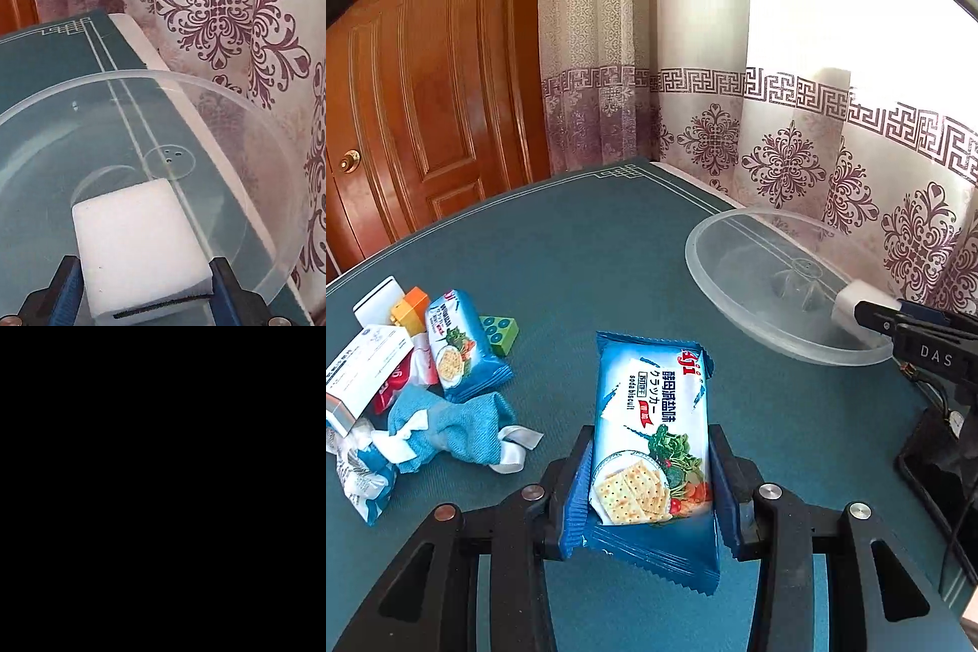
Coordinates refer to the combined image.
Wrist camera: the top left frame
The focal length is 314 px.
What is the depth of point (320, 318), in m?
0.146
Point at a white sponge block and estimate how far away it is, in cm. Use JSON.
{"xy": [138, 244], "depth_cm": 11.5}
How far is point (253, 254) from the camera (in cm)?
16.7
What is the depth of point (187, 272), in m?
0.106
